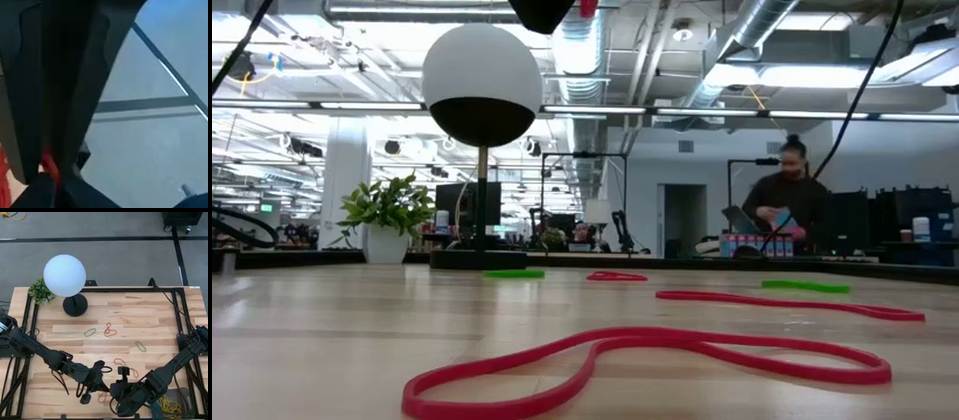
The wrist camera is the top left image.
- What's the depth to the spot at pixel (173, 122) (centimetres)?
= 191.6
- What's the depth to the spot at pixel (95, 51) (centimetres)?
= 10.3
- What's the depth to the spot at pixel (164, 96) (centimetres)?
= 206.3
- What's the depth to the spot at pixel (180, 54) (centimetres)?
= 248.5
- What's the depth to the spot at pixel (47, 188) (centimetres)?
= 8.9
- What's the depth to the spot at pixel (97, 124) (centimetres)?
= 168.3
